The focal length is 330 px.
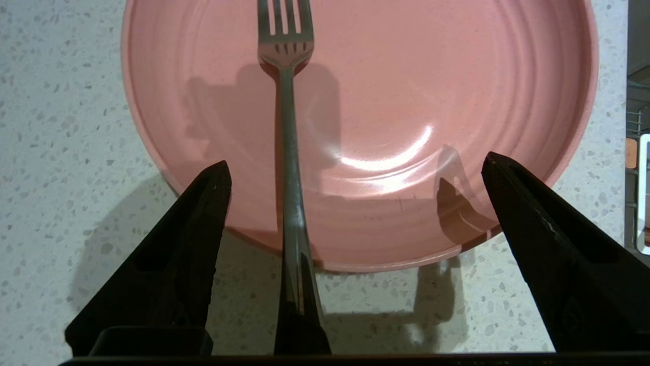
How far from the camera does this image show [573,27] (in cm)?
13.7

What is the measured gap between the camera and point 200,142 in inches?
5.67

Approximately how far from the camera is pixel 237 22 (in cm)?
15.6

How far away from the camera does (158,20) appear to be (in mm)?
145

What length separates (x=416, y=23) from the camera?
157 mm

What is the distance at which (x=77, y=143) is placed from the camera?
16.0cm

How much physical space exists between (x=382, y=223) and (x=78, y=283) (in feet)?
0.456

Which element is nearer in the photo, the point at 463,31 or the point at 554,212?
the point at 554,212

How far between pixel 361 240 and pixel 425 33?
0.104 meters

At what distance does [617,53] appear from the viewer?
158 millimetres

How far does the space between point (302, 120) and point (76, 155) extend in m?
0.111

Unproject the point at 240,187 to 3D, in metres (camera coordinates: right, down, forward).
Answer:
(-0.035, 0.000, 0.141)

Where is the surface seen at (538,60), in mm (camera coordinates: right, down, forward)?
(97, -58, 146)

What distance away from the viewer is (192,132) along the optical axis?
14.4cm

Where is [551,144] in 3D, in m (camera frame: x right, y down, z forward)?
(0.094, -0.018, 0.132)

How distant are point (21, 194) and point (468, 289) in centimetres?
21.3

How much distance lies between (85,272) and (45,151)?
0.063 metres

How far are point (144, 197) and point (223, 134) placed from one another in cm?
4.9

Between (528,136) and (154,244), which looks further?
(528,136)

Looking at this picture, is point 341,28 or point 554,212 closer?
point 554,212

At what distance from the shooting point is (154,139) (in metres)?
0.133
